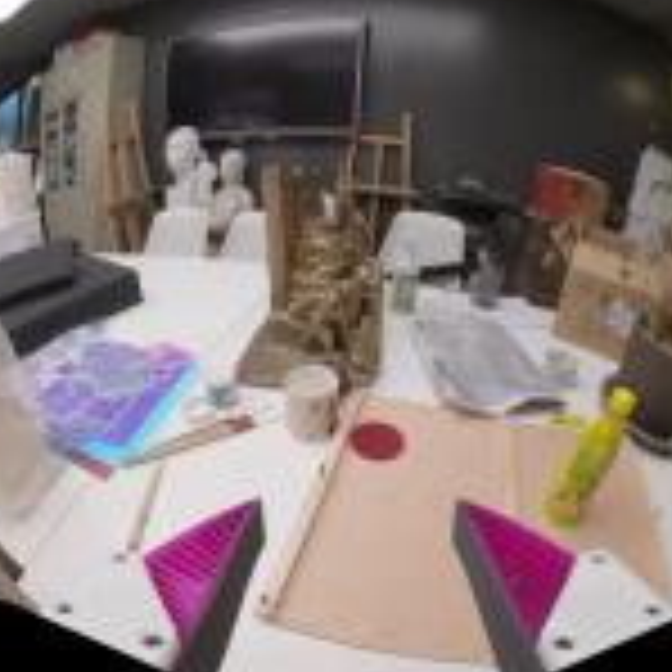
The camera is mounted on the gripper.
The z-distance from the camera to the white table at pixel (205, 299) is 111 centimetres.
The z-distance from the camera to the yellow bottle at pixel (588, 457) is 41 centimetres.
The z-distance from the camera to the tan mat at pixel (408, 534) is 47 centimetres.
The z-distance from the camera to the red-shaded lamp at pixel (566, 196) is 184 centimetres.
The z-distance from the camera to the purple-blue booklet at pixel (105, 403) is 62 centimetres.
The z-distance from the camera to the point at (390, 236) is 204 centimetres.
